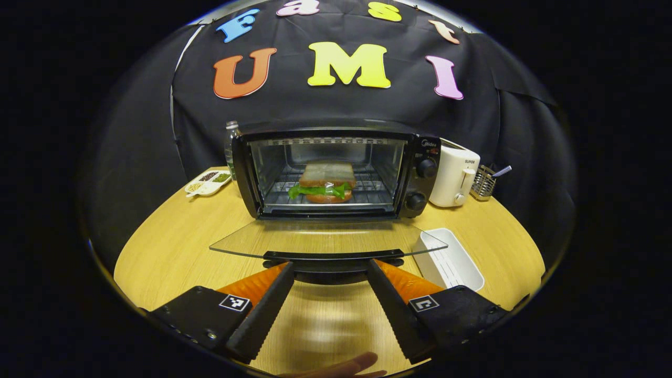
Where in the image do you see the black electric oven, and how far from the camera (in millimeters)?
(336,175), 304 millimeters

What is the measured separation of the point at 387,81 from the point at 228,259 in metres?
0.785

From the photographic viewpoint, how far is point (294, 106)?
21.50 inches

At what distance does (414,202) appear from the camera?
25.5cm

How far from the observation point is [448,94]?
0.490m

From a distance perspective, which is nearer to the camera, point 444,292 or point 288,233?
point 444,292

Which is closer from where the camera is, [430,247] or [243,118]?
[430,247]

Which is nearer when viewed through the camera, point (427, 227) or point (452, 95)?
point (427, 227)

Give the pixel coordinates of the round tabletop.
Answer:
(173, 231)

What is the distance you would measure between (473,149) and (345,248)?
864 mm

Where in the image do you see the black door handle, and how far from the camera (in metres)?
(333, 256), 0.149 metres

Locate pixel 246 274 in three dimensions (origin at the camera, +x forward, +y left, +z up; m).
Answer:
(0.202, 0.133, -0.142)

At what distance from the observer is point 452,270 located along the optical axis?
0.167m

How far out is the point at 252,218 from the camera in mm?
318

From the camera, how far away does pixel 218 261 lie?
0.696 feet

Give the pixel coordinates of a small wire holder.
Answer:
[483,182]

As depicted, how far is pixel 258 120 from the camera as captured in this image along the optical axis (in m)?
0.559

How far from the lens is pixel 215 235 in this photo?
264mm

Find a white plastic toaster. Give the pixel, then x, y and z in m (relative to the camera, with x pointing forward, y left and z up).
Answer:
[454, 175], at (0.280, -0.252, 0.039)

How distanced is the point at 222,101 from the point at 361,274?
0.804m

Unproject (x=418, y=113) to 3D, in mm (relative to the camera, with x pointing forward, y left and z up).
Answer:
(552, -349, 365)

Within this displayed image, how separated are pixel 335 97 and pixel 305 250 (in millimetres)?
585

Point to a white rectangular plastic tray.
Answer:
[451, 260]
